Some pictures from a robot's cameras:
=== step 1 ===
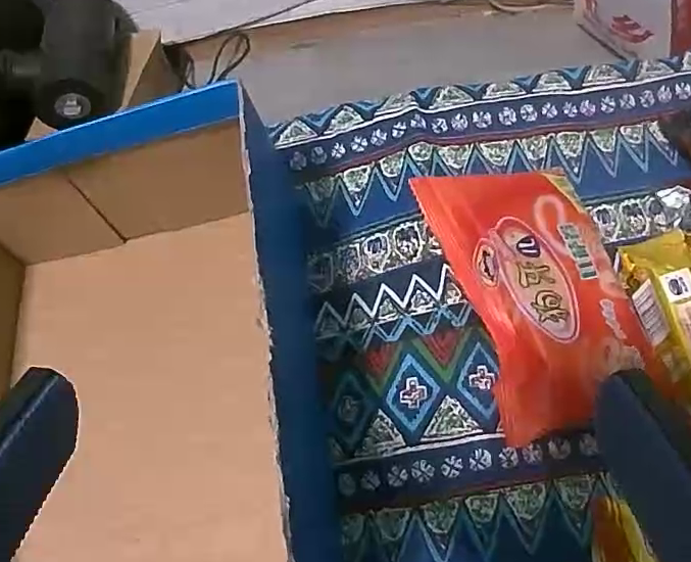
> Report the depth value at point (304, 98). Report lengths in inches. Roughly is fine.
roughly 37 inches
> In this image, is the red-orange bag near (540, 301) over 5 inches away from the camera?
yes
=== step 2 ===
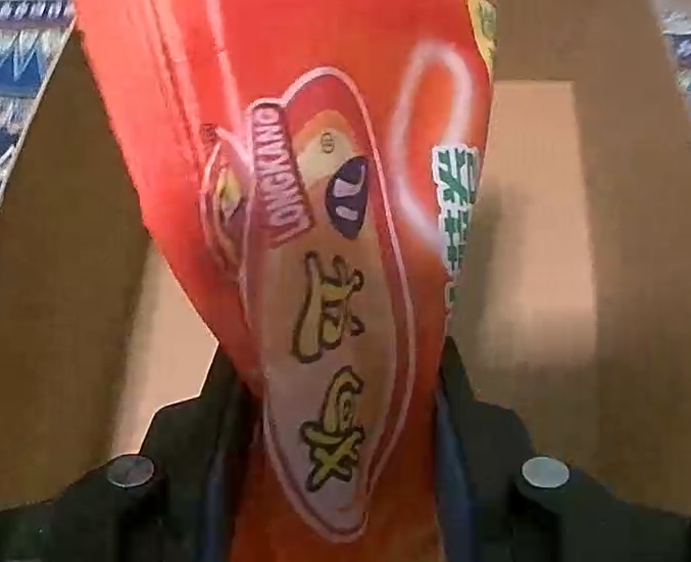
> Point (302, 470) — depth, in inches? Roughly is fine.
roughly 4 inches
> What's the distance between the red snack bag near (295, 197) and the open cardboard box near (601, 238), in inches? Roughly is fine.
roughly 9 inches
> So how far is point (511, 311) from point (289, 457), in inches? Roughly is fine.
roughly 8 inches
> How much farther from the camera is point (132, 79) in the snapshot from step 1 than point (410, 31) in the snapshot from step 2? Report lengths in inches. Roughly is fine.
31 inches
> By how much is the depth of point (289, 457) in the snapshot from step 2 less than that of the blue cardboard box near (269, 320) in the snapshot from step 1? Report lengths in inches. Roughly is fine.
6 inches
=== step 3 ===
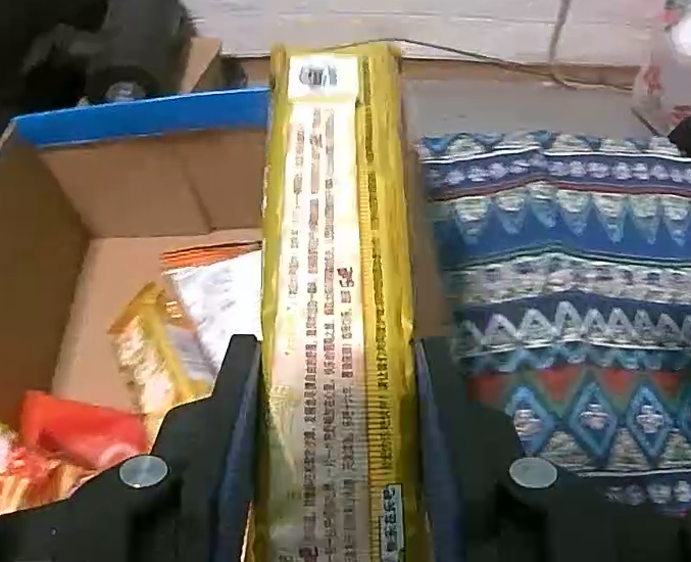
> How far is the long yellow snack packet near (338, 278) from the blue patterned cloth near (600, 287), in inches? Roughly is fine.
roughly 10 inches
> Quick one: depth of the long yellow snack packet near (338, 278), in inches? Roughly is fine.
roughly 5 inches
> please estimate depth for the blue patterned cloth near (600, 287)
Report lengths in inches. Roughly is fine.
roughly 13 inches
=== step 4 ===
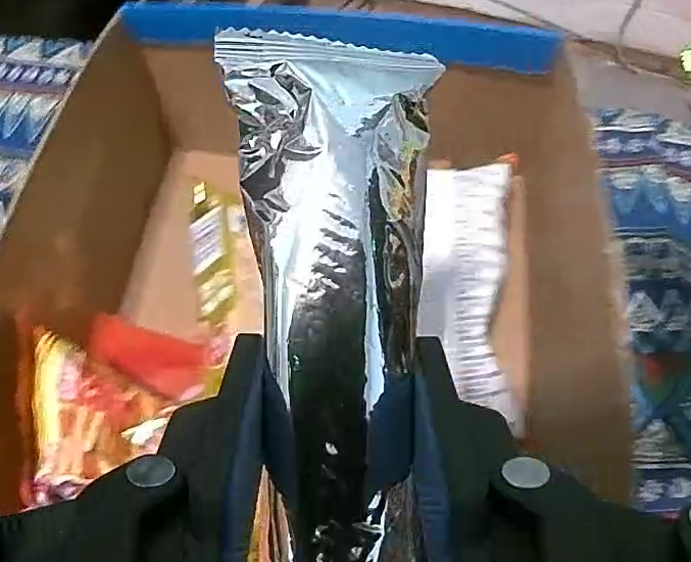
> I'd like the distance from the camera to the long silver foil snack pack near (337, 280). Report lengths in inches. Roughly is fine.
roughly 4 inches
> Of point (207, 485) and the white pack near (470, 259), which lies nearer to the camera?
point (207, 485)
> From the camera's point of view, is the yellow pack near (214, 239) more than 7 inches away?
yes
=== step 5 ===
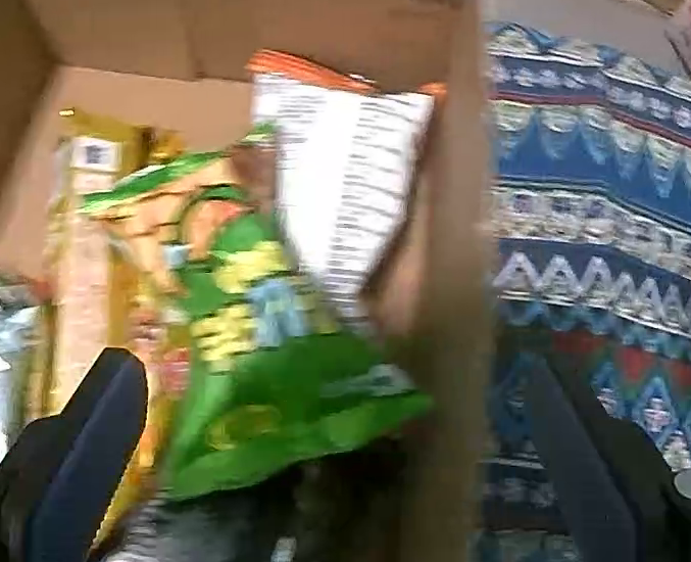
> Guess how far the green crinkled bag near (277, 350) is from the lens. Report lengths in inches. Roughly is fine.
roughly 7 inches
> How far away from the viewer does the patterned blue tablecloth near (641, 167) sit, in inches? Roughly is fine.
roughly 12 inches
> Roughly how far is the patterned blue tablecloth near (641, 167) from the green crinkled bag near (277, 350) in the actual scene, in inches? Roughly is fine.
roughly 9 inches
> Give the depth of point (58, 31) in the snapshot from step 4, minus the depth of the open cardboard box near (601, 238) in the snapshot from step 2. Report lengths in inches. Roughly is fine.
16 inches
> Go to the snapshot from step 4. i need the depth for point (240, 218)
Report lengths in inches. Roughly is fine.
roughly 12 inches
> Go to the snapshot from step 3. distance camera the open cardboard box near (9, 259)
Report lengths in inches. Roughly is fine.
roughly 12 inches
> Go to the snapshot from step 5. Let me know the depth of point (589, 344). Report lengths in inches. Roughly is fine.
roughly 10 inches
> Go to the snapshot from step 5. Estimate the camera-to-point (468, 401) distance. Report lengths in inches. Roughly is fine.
roughly 6 inches
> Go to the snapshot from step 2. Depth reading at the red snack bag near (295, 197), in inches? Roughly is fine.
roughly 4 inches
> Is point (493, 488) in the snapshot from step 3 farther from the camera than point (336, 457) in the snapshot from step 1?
no
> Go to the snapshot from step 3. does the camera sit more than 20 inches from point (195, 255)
no
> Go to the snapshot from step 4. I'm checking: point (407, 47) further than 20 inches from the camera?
no
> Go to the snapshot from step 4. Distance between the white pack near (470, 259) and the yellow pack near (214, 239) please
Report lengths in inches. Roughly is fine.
roughly 5 inches
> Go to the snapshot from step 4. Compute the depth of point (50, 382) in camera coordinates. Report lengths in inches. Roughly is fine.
roughly 9 inches
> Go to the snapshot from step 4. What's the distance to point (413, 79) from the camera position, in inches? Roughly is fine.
roughly 5 inches
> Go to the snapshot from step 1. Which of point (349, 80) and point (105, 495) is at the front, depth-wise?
point (105, 495)
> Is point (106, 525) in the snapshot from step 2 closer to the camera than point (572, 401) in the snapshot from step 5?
yes
